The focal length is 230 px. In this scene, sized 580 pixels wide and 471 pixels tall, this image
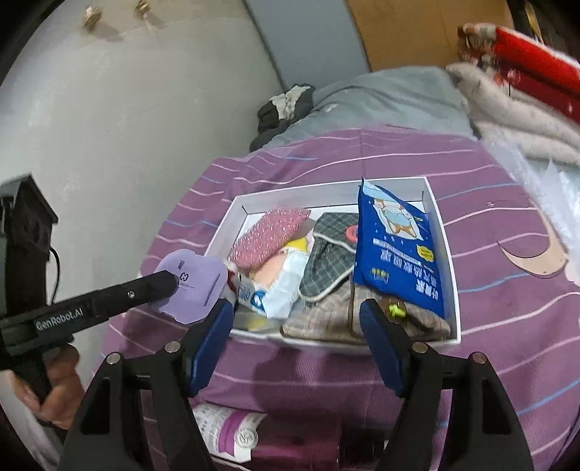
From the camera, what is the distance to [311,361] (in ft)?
0.52

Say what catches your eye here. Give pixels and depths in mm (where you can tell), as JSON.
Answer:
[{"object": "white wipes packet", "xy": [280, 294], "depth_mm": 190}, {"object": "white box", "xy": [442, 232], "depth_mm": 169}, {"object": "purple striped bedspread", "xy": [510, 290]}, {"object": "blue printed packet", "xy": [398, 250], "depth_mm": 165}, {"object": "pink sequinned pouch", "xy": [271, 234], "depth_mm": 256}]

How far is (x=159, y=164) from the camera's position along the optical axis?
0.46 m

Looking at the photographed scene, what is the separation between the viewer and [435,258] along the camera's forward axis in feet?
0.60

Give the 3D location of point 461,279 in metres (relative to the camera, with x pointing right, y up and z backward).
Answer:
(0.162, -0.040, -0.164)

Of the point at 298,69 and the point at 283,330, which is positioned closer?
the point at 283,330

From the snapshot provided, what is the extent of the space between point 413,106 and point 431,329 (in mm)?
625

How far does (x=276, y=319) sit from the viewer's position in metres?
0.18

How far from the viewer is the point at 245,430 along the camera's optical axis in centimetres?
10.8

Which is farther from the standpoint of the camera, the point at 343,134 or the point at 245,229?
the point at 343,134

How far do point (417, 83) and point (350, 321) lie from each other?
2.511 feet

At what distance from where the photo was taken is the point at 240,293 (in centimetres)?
21.8

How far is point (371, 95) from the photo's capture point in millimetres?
542

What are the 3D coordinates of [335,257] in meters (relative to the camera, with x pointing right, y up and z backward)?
(0.037, -0.018, -0.179)

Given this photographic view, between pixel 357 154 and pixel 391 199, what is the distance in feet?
0.45

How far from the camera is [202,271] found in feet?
0.51

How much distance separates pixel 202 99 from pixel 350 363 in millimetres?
720

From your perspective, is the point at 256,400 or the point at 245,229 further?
the point at 245,229
